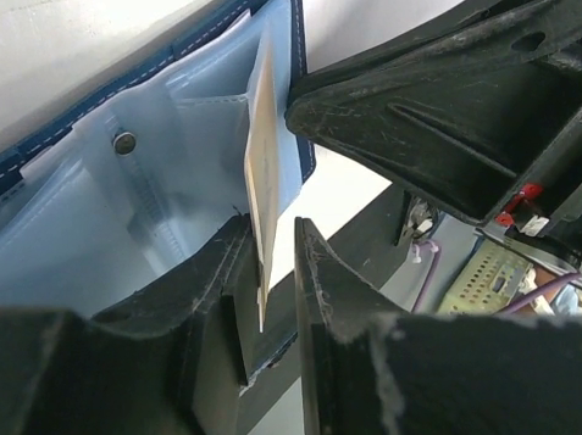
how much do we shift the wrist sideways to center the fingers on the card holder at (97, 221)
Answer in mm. 47 mm left, approximately.
